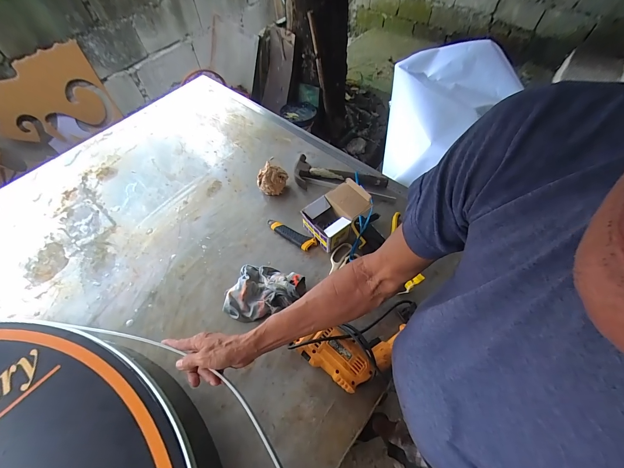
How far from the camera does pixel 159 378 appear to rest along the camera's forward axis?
59.6cm

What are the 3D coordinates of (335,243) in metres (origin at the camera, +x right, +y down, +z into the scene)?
(0.061, 0.025, 0.732)

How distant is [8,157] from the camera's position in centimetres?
132.1

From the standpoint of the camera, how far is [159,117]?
1034mm

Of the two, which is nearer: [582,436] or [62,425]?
[582,436]

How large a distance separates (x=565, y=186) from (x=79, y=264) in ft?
3.180

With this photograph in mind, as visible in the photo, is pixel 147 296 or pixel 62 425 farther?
pixel 147 296

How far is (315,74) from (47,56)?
1.287 m

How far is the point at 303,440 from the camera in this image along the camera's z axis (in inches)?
21.13

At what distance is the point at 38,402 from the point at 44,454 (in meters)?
0.079

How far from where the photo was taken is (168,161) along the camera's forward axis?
3.049ft

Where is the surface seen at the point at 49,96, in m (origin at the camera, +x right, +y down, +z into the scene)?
(-1.261, -0.657, 1.332)

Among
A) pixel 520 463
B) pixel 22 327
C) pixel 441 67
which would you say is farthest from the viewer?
pixel 441 67

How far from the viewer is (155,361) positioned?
0.610 meters

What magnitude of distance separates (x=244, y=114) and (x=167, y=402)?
0.939 metres

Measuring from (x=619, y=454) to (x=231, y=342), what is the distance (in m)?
0.426

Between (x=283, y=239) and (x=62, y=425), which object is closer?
(x=62, y=425)

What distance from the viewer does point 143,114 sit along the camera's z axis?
3.400 ft

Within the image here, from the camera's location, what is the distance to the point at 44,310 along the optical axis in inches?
26.58

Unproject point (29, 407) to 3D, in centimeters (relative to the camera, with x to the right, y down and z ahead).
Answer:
(-44.9, 27.6, 44.3)

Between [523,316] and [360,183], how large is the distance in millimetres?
684

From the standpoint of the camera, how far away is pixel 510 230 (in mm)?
221

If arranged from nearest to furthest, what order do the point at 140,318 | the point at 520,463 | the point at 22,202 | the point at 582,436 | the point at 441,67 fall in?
the point at 582,436, the point at 520,463, the point at 140,318, the point at 22,202, the point at 441,67
